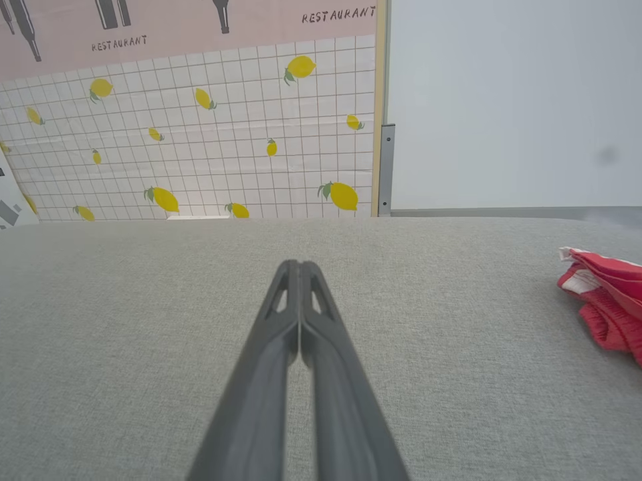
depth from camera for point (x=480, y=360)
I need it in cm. About 25.8 centimeters.
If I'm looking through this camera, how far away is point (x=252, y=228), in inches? About 18.5 inches.
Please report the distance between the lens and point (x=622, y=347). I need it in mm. About 252 millimeters.
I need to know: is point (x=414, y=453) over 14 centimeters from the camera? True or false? True.
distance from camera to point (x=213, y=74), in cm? About 86.1 centimeters.
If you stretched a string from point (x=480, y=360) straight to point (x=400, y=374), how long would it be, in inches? About 2.4 inches.
